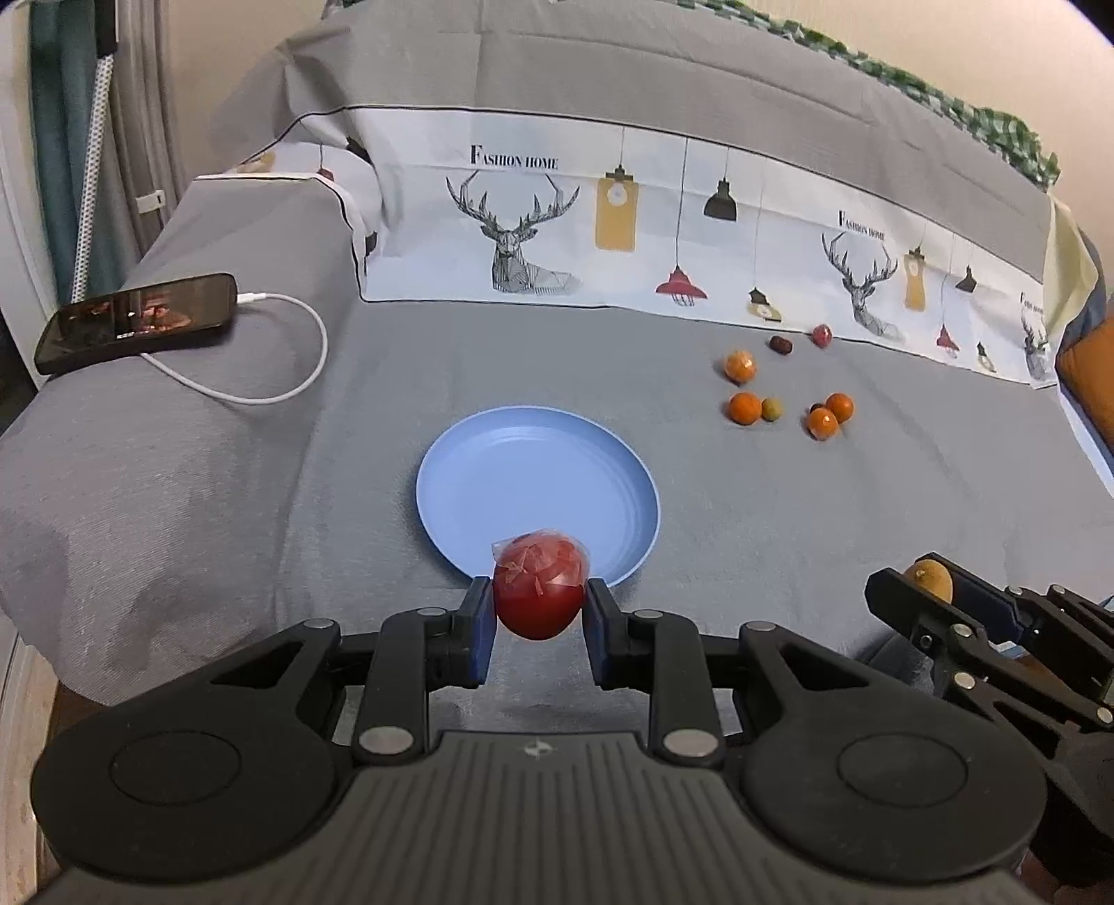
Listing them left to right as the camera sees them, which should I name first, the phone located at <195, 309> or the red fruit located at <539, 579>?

The phone

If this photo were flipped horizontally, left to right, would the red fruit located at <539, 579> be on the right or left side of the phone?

Left

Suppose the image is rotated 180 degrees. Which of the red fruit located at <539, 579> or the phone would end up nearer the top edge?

The red fruit

